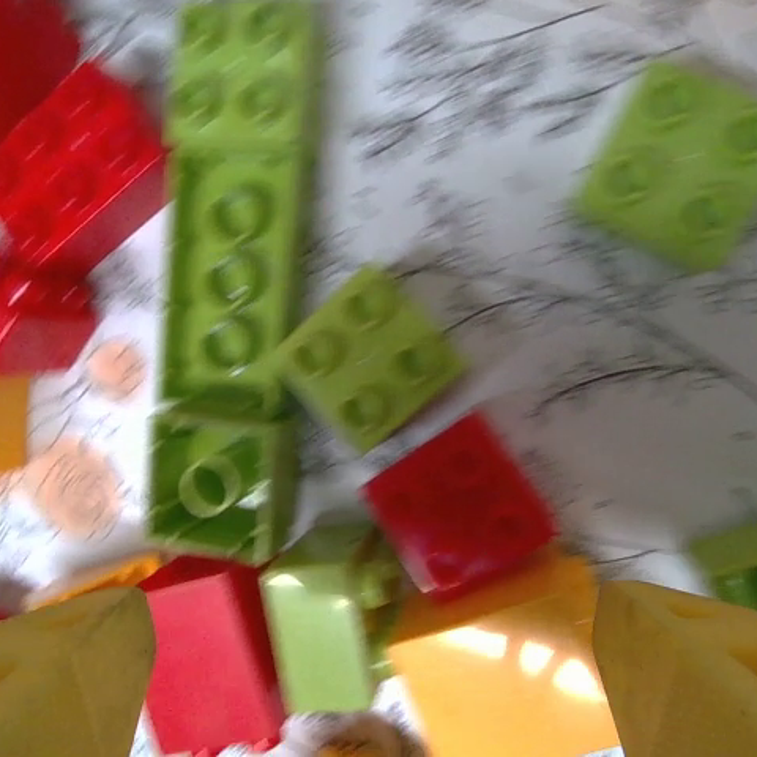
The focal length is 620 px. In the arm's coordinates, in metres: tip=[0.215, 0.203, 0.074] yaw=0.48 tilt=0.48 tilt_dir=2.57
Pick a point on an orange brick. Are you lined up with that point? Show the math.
Orange brick: pixel (503, 663)
Going straight down, the gripper lands at: (419, 534)
Gap right in the image: about 0.018 m
Gap up in the image: about -0.023 m
Image right, in the arm's axes = (cos(yaw), sin(yaw)) = (cos(0.48), sin(0.48)) = (0.887, 0.462)
Image up, in the arm's axes = (-sin(yaw), cos(yaw)) = (-0.462, 0.887)
Move = gap right * image right + gap up * image up = 0.018 * (0.887, 0.462) + (-0.023) * (-0.462, 0.887) = (0.027, -0.012) m
Target = tip + move = (0.215, 0.203) + (0.027, -0.012) = (0.242, 0.191) m
Distance to move = sqrt(0.027^2 + (-0.012)^2) = 0.030 m
Lined up (within 0.02 m)? 0.030 >= 0.02, so no
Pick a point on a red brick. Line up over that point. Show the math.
Red brick: pixel (456, 503)
Going straight down, the gripper lands at: (419, 534)
Gap right in the image: about 0.008 m
Gap up in the image: about 0.007 m
Image right, in the arm's axes = (cos(yaw), sin(yaw)) = (cos(0.48), sin(0.48)) = (0.887, 0.462)
Image up, in the arm's axes = (-sin(yaw), cos(yaw)) = (-0.462, 0.887)
Move = gap right * image right + gap up * image up = 0.008 * (0.887, 0.462) + 0.007 * (-0.462, 0.887) = (0.004, 0.010) m
Target = tip + move = (0.215, 0.203) + (0.004, 0.010) = (0.219, 0.213) m
Distance to move = sqrt(0.004^2 + 0.010^2) = 0.011 m
Lined up to begin with (within 0.02 m)? 0.011 < 0.02, so yes
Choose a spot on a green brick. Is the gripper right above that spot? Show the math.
Green brick: pixel (322, 639)
Going straight down, the gripper lands at: (419, 534)
Gap right in the image: about -0.019 m
Gap up in the image: about -0.021 m
Image right, in the arm's axes = (cos(yaw), sin(yaw)) = (cos(0.48), sin(0.48)) = (0.887, 0.462)
Image up, in the arm's axes = (-sin(yaw), cos(yaw)) = (-0.462, 0.887)
Move = gap right * image right + gap up * image up = -0.019 * (0.887, 0.462) + (-0.021) * (-0.462, 0.887) = (-0.007, -0.027) m
Target = tip + move = (0.215, 0.203) + (-0.007, -0.027) = (0.208, 0.176) m
Distance to move = sqrt((-0.007)^2 + (-0.027)^2) = 0.028 m
Lined up (within 0.02 m)? 0.028 >= 0.02, so no
